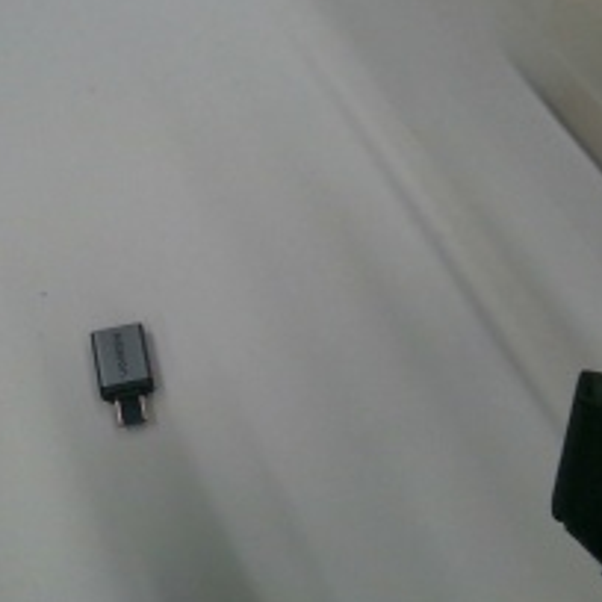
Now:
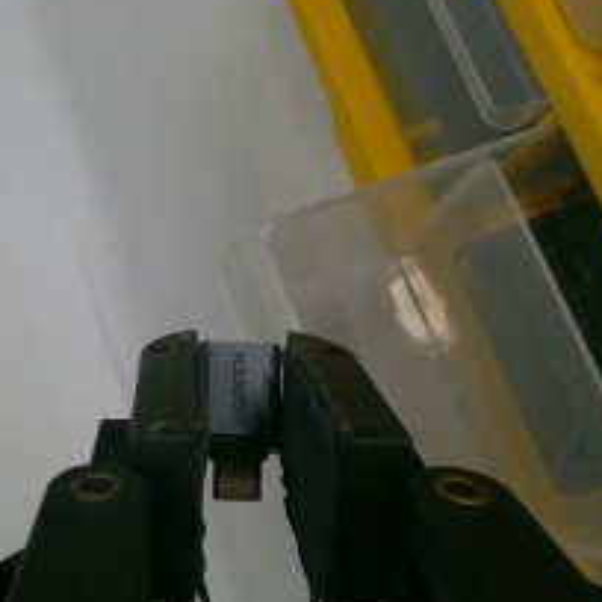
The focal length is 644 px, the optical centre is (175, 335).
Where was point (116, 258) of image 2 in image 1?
[335, 34]
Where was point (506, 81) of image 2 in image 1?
out of view
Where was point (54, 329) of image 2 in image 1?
[277, 114]
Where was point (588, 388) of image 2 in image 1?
out of view
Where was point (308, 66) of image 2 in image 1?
out of view
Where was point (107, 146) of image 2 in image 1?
out of view
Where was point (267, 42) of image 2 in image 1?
out of view
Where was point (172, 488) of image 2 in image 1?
on the gripper
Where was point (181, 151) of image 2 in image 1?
out of view
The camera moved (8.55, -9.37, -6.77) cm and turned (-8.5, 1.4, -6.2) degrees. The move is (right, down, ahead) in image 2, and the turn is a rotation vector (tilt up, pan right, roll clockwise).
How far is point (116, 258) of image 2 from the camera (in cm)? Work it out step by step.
Same point in image 1: (335, 34)
Lens distortion: small
Corrected for the turn = (335, 34) rotated by (8.5, -1.4, 6.2) degrees = (370, -69)
Disparity in y = -69 - 258 = -327 px
Pixels from centre = -69 - 335 = -404 px
Depth = (focal length * move down - pixels from centre * move ahead) / disparity = (644 * (-9.37) - (-404) * (-6.77)) / (-327) = (-6034.28 - 2735.08) / (-327) = -8769.36 / (-327) = 26.8 cm
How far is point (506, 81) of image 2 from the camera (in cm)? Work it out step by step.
Same point in image 1: out of view, so can't triangulate
Estimated depth: about 17.7 cm
